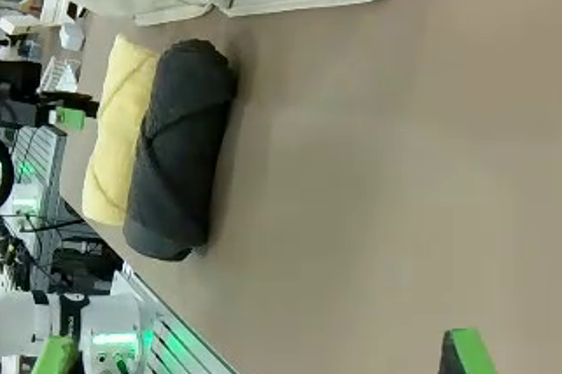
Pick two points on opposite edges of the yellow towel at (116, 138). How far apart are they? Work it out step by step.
Physical span ~ 21.4 cm
Endpoints: (100, 223), (135, 46)
Apparent span = sqrt((135 - 100)**2 + (223 - 46)**2) = 180 px
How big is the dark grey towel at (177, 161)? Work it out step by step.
Physical span ~ 21.0 cm
Endpoints: (159, 259), (201, 41)
Apparent span = sqrt((201 - 159)**2 + (259 - 41)**2) = 222 px
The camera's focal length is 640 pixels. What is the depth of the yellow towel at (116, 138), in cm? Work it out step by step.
Distance = focal length * physical span / apparent span = 640 * 21.4 / 180 = 76.1 cm
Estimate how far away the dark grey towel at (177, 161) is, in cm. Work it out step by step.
Distance = focal length * physical span / apparent span = 640 * 21.0 / 222 = 60.5 cm
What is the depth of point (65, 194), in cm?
111.1
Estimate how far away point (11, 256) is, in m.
2.256
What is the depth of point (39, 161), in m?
2.295
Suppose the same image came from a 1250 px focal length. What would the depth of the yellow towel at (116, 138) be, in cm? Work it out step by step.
Distance = focal length * physical span / apparent span = 1250 * 21.4 / 180 = 148.6 cm
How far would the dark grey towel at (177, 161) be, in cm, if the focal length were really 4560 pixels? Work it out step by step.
Distance = focal length * physical span / apparent span = 4560 * 21.0 / 222 = 431.4 cm
